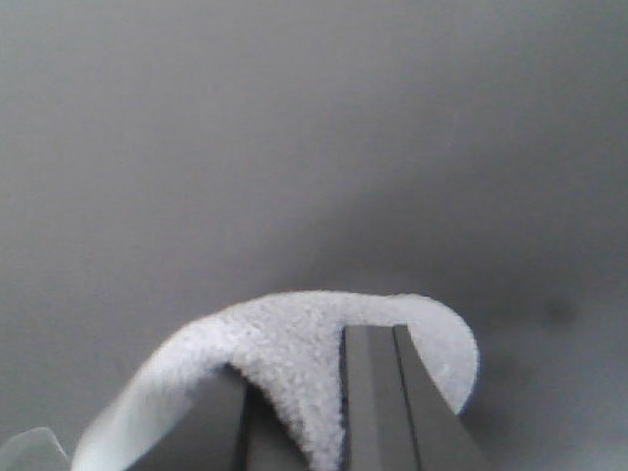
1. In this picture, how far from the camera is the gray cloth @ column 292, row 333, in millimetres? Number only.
110
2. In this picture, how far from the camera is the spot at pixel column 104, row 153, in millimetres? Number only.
363
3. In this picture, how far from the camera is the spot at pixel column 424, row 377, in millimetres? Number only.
104
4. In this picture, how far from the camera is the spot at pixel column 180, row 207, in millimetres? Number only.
341
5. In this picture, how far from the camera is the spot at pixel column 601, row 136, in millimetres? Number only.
303
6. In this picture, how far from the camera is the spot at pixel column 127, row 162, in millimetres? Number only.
357
